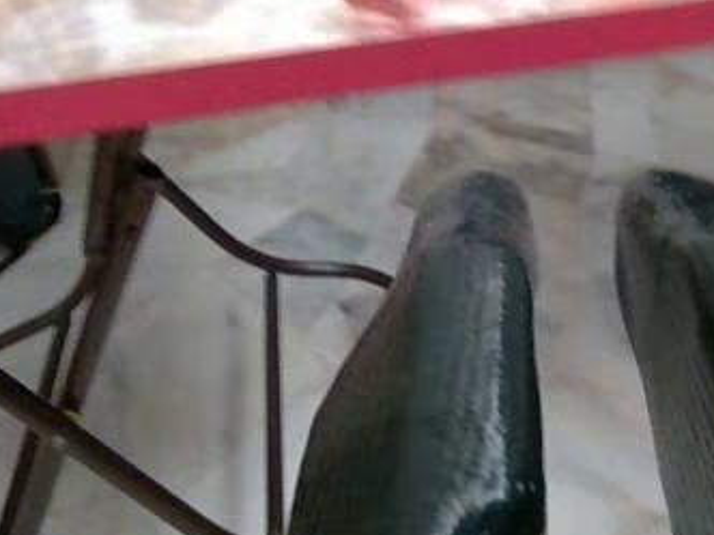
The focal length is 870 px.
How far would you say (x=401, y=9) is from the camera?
0.949 feet

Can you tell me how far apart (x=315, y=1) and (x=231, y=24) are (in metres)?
0.03

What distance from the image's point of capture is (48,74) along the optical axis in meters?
0.28

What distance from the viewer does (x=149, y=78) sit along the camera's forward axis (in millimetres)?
277

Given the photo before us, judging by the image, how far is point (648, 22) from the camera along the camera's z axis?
0.28 meters

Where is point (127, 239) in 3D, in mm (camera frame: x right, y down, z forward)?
(-180, -24, 718)

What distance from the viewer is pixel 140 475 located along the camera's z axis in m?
0.74

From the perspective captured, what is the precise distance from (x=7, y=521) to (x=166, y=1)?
696 millimetres

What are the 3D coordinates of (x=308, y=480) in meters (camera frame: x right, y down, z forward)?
(-0.004, 0.016, 0.071)

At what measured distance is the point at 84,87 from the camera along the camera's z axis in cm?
27.8

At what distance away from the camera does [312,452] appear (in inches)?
2.82

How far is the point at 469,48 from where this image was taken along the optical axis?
0.28 meters

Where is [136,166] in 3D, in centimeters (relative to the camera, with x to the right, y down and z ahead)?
(-17.4, -8.2, 71.0)

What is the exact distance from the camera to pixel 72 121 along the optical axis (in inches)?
11.37
